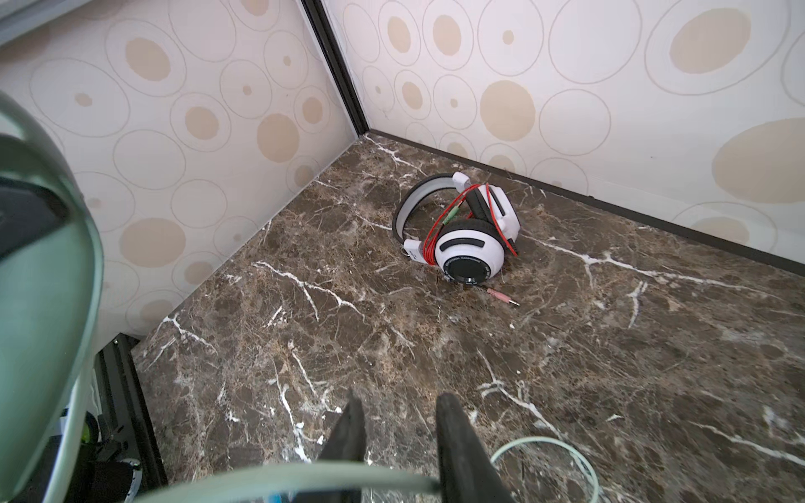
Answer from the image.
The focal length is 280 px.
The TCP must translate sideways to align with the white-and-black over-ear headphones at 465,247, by 3.5 inches to the right.
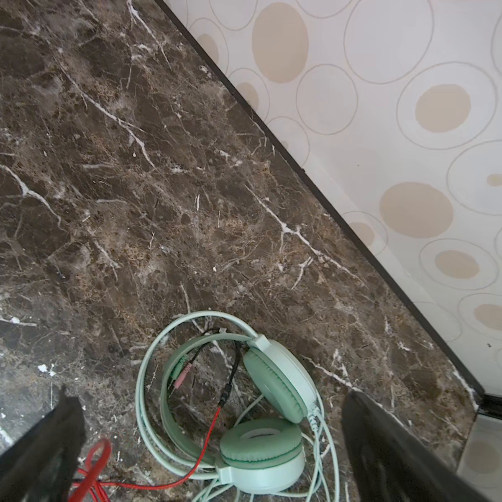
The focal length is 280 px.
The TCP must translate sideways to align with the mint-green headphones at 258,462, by 2.0 inches to the right.
